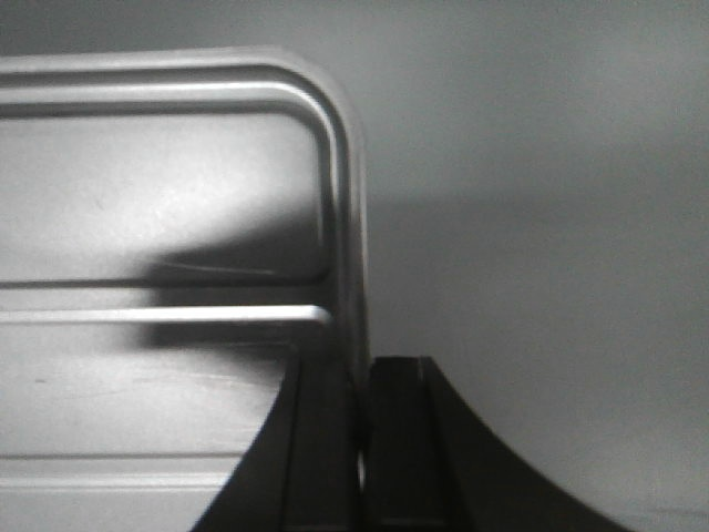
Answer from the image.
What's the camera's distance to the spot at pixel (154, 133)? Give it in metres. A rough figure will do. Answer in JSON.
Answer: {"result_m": 0.12}
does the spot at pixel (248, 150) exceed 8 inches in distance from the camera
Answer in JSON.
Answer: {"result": false}
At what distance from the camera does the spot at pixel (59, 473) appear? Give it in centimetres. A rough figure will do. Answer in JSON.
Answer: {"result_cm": 14}
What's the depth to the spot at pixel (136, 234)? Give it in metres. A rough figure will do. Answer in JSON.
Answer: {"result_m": 0.13}
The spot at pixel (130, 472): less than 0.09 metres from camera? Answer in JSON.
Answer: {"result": false}
